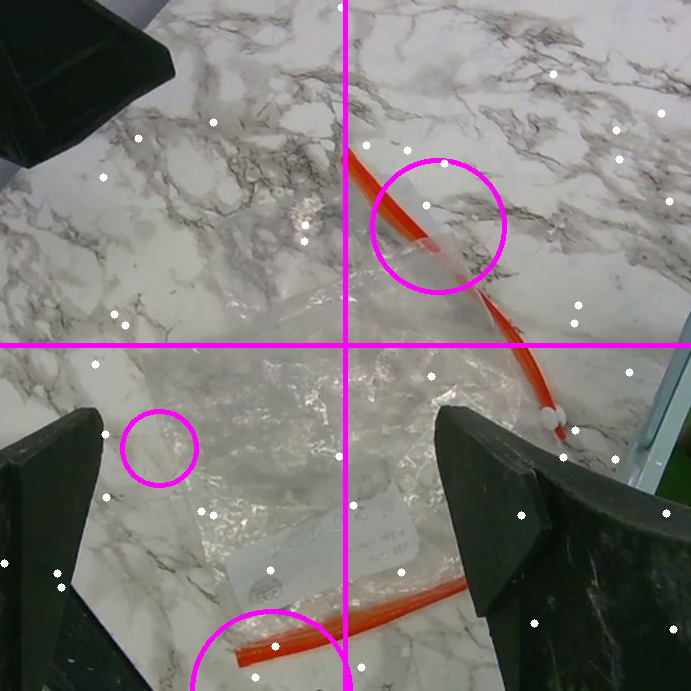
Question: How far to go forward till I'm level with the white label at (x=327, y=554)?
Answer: 0.066m

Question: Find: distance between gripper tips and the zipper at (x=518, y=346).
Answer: 0.321m

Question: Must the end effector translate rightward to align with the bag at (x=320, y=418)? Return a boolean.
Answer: true

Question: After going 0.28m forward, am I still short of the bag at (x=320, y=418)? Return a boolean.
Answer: false

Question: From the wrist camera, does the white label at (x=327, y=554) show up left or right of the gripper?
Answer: right

